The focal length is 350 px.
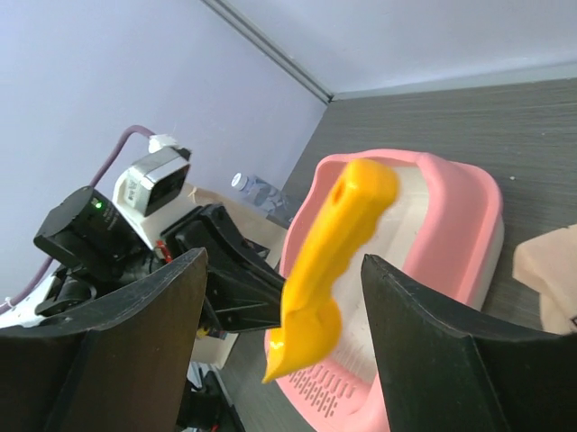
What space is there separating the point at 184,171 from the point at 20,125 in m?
0.652

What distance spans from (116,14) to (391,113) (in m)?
0.610

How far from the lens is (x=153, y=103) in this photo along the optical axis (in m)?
0.808

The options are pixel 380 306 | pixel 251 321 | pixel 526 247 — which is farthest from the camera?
pixel 251 321

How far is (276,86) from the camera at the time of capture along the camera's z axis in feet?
3.037

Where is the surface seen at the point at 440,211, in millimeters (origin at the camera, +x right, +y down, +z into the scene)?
(148, -4, 345)

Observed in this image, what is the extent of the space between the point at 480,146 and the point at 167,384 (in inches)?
21.13

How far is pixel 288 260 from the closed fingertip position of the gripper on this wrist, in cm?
39.2

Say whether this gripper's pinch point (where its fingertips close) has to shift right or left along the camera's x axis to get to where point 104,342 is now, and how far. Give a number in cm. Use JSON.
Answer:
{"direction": "left", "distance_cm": 3.3}

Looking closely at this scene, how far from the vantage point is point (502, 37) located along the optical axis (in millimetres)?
497

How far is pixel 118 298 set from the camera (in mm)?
91

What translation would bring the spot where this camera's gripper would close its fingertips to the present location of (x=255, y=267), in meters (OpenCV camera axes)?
(-0.025, 0.025, 0.142)

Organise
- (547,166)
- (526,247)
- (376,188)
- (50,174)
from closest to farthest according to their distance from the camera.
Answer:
(376,188), (526,247), (547,166), (50,174)

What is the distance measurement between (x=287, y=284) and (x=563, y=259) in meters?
0.163

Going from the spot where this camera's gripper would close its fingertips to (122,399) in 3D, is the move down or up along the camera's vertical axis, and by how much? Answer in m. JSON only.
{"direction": "down", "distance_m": 0.021}

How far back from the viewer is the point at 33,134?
71.9 cm

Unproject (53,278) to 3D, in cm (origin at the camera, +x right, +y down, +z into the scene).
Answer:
(-25.4, 6.8, 37.6)

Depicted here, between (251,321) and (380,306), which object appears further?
(251,321)

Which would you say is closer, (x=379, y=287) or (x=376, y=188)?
(x=379, y=287)

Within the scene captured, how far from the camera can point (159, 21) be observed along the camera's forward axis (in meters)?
0.772

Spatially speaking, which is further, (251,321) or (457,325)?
(251,321)

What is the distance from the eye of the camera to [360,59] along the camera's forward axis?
74.4 cm

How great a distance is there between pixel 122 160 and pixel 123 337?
823 millimetres

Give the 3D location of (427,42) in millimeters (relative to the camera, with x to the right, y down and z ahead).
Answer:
(231, -290, 586)

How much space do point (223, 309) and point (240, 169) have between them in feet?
2.216

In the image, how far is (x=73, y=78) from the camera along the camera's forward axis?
2.387ft

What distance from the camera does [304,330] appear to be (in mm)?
217
